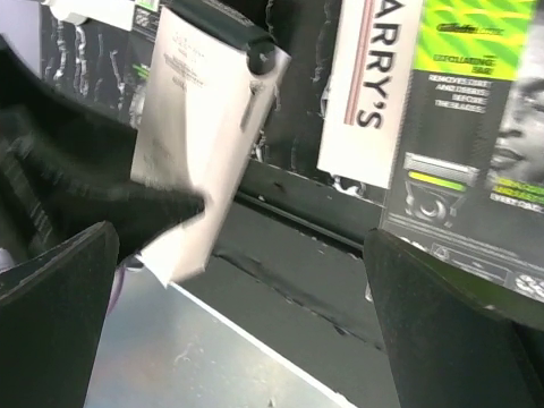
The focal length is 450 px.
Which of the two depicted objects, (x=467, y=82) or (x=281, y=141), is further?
(x=281, y=141)

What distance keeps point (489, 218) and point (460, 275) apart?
13.7cm

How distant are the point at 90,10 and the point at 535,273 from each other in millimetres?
477

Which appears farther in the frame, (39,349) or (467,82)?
(467,82)

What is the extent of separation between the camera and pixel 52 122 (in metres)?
0.23

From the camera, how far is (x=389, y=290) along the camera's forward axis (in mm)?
130

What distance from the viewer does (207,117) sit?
0.711 feet

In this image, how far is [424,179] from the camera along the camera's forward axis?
0.787 feet

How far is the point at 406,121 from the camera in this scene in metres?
0.24

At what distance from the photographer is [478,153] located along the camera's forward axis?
8.69 inches

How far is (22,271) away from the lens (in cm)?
9.8

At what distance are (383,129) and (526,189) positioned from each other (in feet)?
0.28

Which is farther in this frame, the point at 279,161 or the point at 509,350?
the point at 279,161

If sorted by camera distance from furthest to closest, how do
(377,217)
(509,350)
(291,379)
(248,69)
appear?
(291,379) > (377,217) > (248,69) > (509,350)

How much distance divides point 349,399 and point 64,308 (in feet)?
1.01

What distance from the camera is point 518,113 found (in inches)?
8.15

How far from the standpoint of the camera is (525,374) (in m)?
0.07

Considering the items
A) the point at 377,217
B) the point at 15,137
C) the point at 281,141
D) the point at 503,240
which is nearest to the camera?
the point at 15,137

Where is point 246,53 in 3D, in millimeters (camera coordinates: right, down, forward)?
(-11, -67, 196)

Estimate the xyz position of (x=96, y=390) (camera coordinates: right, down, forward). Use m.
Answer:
(-0.264, 0.281, 0.662)

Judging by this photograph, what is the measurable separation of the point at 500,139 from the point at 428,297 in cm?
14.3

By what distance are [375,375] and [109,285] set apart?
261 mm

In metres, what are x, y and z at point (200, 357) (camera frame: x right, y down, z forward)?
(-0.078, 0.165, 0.481)
